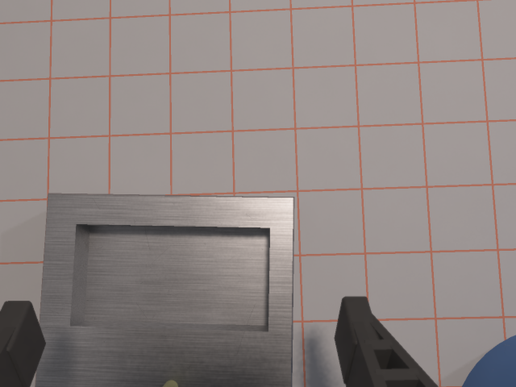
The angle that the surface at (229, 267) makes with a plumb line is 90°.
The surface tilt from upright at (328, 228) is 90°.
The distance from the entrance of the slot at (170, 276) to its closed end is 1.3 centimeters.
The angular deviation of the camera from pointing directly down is 7°.
